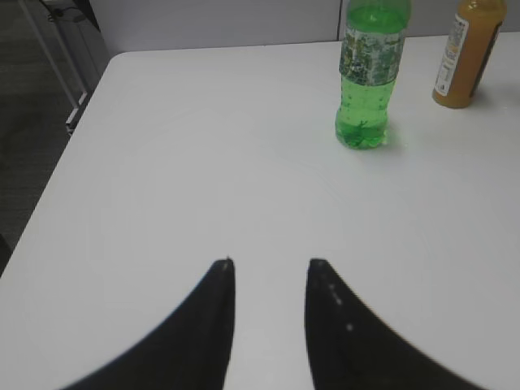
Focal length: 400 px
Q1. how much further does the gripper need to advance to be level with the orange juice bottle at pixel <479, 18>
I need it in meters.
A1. 0.366m

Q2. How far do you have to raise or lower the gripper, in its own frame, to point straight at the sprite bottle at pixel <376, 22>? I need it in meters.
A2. up 0.082m

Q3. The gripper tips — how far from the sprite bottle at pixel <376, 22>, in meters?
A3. 0.318m

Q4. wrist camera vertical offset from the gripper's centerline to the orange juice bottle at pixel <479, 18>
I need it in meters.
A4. up 0.088m

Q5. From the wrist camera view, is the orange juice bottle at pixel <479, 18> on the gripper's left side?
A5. nope

